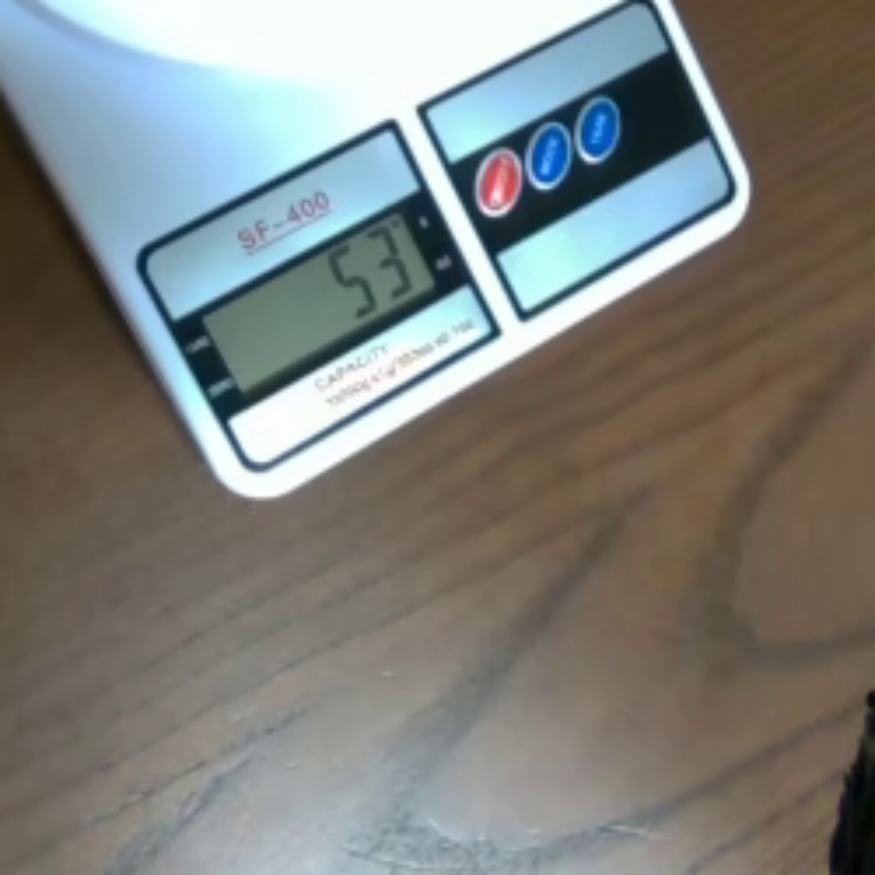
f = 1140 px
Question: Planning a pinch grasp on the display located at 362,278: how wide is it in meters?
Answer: 0.02

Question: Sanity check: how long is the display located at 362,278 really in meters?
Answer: 0.05

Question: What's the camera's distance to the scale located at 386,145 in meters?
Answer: 0.26

